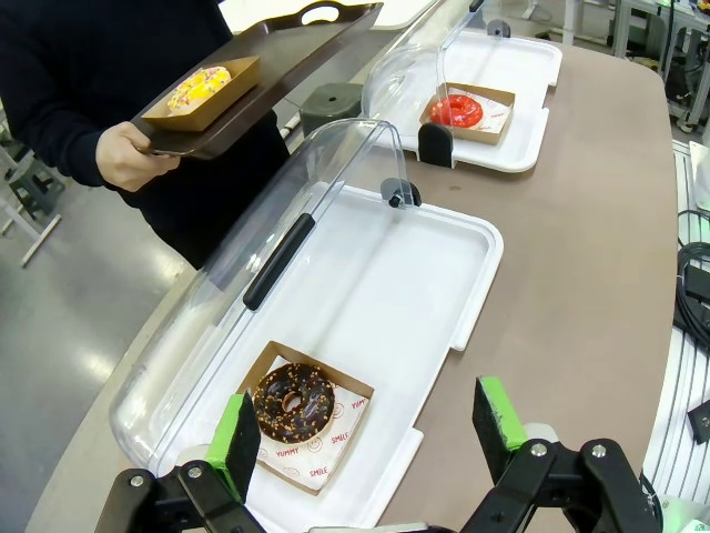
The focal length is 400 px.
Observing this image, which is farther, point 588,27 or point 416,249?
point 588,27

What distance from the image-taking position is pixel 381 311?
0.49 meters

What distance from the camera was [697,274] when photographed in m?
0.54

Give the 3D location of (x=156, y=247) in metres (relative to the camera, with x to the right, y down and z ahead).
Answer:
(-1.070, -0.137, 2.010)

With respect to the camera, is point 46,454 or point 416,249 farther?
point 46,454

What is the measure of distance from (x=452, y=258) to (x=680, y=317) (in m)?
0.43

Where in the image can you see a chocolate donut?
(295, 402)

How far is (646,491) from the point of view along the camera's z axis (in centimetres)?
38.8

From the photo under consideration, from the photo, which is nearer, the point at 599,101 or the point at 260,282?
the point at 260,282

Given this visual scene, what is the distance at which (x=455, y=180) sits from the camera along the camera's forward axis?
58.8cm

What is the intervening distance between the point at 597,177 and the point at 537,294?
249mm

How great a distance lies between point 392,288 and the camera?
1.655 ft

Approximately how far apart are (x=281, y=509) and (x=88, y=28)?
66.1cm

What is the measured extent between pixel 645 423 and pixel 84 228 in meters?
2.93

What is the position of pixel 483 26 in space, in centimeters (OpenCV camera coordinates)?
(31.7, -60.0, 81.7)

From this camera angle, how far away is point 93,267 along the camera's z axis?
2045 mm

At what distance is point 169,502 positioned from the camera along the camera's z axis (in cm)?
8.2

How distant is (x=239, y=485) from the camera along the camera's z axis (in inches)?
4.01
